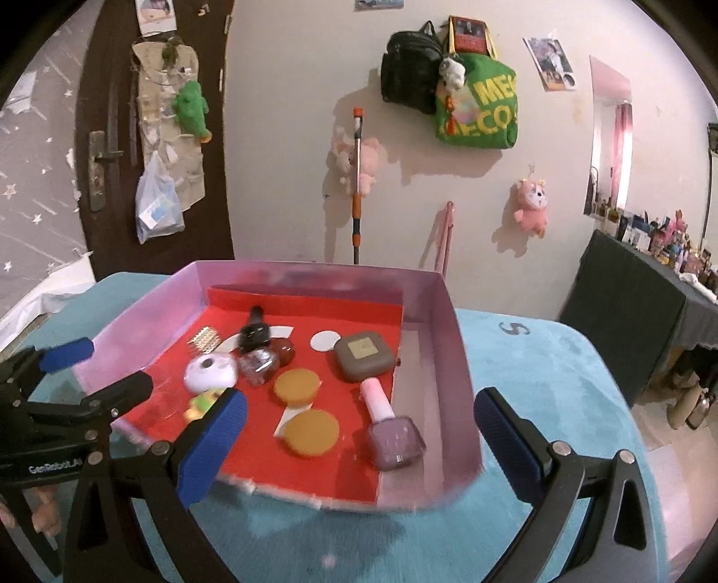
Does the spot at column 247, row 435 sit beyond the 0.09 metres mark from the camera?
yes
Does the spot at column 309, row 428 sit beyond the 0.2 metres mark from the camera?
no
Does the spot at column 236, row 141 sit beyond the 2 metres mark from the camera?
no
Does the spot at column 529, row 221 sit beyond the 0.49 metres mark from the camera?
yes
